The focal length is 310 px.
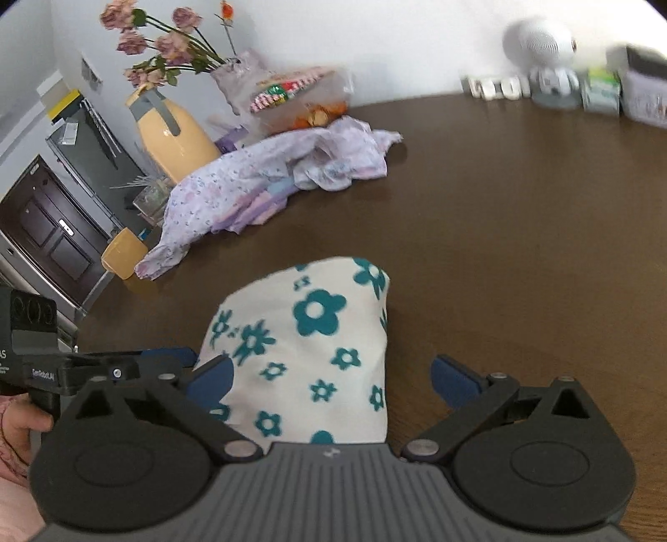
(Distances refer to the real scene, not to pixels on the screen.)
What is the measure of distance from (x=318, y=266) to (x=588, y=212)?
0.749 feet

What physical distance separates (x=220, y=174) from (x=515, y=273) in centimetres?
48.1

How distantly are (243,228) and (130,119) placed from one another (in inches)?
80.37

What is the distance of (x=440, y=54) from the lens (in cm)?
41.5

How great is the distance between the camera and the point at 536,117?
306 millimetres

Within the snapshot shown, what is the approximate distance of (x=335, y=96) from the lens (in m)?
0.509

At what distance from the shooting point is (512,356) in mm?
164

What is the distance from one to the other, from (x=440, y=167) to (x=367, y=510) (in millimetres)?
347

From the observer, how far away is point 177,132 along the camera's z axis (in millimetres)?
572

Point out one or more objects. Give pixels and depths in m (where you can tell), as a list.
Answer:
- folded cloth (307, 353): 0.168 m
- vase (239, 81)
- dark panelled door (46, 234)

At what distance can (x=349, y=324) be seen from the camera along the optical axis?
17.6 cm

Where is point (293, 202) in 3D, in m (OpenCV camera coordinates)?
(-0.056, -0.113, 0.420)

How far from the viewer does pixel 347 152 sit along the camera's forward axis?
1.184ft

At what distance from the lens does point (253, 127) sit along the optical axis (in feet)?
1.545

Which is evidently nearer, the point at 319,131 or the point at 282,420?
the point at 282,420

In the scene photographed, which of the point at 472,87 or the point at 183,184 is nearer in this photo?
the point at 472,87

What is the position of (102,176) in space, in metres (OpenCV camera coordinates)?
(-2.061, -0.967, 2.103)

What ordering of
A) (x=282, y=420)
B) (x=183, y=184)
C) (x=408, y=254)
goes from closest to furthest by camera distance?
(x=282, y=420)
(x=408, y=254)
(x=183, y=184)
